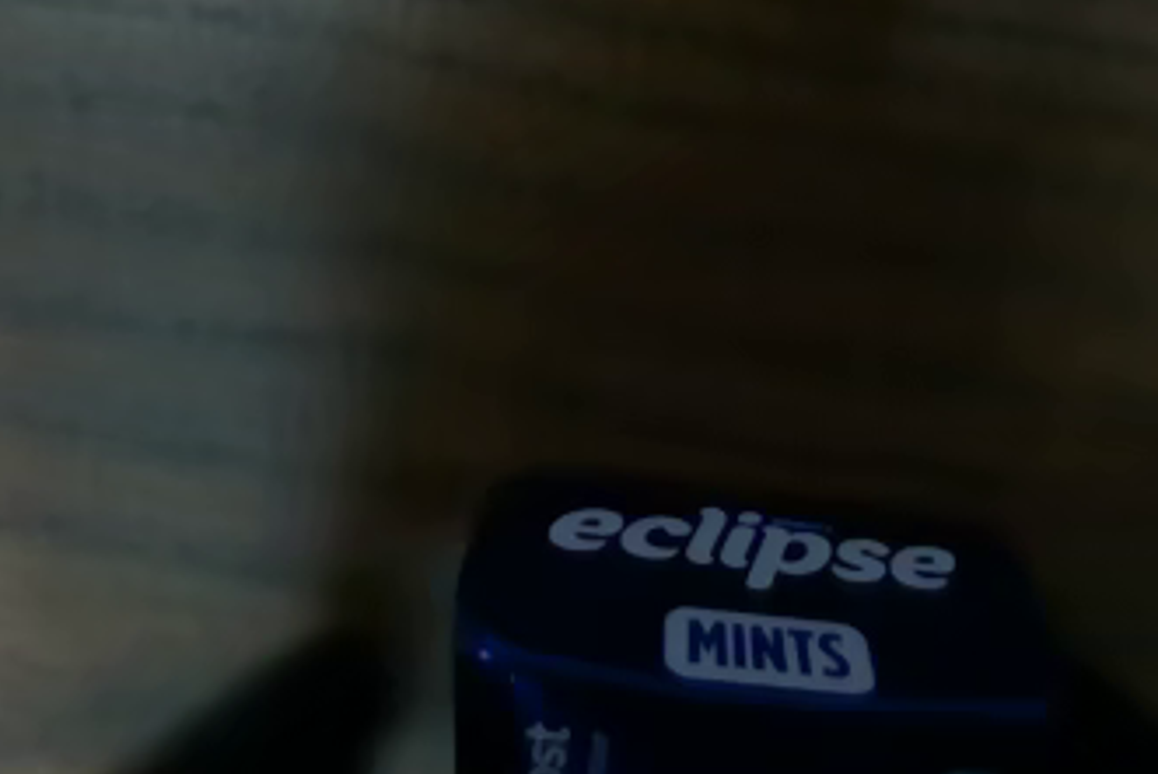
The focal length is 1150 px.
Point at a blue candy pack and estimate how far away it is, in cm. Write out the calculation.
Location: (753, 674)
Edges: (456, 689), (1051, 689)
Apparent size = 1051 - 456 = 595 px
Real size: about 3.8 cm
Depth = focal length * real size / apparent size = 1150 * 3.8 / 595 = 7.3 cm
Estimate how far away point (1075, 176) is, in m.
0.082
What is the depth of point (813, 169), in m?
0.081
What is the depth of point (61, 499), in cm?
9.0
